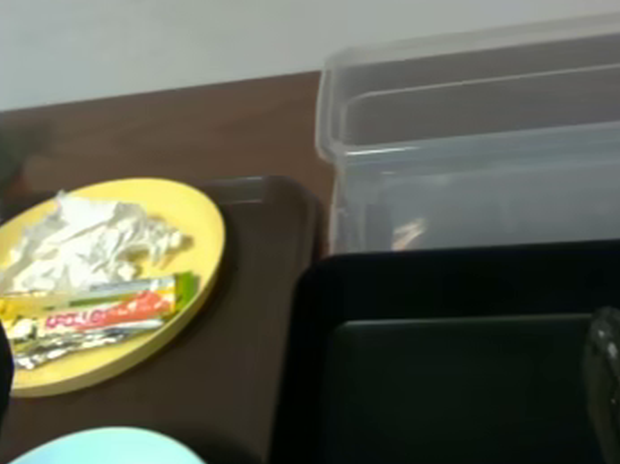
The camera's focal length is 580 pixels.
The black tray at [436, 389] sits 8 inches from the gripper's fingertips.
The round yellow plate at [172, 201] sits 13 inches from the gripper's fingertips.
